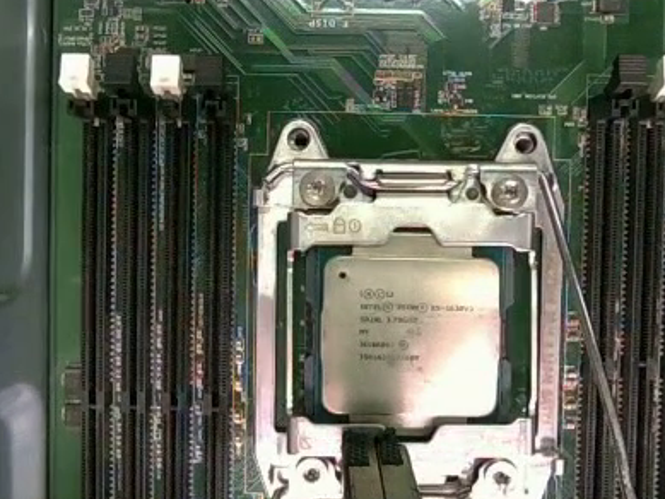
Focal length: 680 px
Input: camera to point [604, 123] distance pls
Output: 16.3 centimeters
Input: what is distance of point [293, 257] to the camera
Output: 16.7 centimeters
Input: Estimate the distance that separates point [293, 257] and point [517, 426].
Output: 6.9 centimeters
